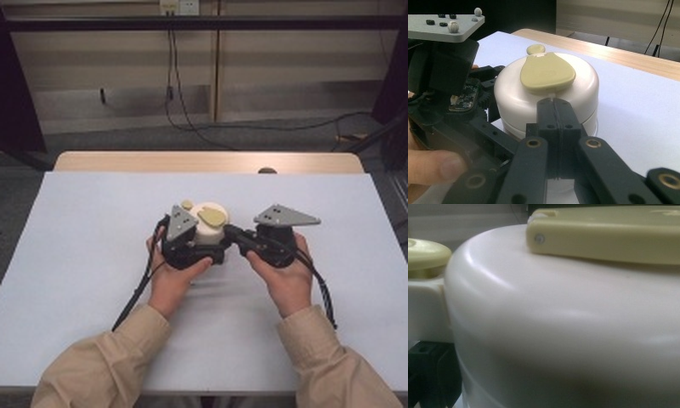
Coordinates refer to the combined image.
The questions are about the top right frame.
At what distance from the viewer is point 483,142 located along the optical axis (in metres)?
0.117

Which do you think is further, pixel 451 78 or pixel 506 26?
pixel 506 26

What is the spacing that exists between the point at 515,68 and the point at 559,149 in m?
0.077

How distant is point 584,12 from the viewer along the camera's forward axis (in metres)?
1.448

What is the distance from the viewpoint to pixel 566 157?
7.8 centimetres

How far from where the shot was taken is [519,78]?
0.119m

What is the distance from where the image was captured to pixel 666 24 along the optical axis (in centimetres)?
119.0

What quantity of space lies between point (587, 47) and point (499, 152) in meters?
0.414

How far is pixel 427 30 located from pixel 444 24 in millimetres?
13

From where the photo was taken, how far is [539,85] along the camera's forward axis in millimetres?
95

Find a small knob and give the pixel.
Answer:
(536, 50)

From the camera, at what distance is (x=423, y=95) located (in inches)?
4.95

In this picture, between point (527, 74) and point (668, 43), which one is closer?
point (527, 74)

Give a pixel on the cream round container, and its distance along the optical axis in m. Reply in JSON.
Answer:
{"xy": [548, 90], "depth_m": 0.098}

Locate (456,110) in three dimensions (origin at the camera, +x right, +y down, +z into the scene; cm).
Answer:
(-6.0, 0.6, 12.3)

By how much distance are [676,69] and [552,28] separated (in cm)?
110.8

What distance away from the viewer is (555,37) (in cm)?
52.5

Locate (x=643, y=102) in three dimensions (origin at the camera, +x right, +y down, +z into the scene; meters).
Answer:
(0.141, 0.001, 0.268)
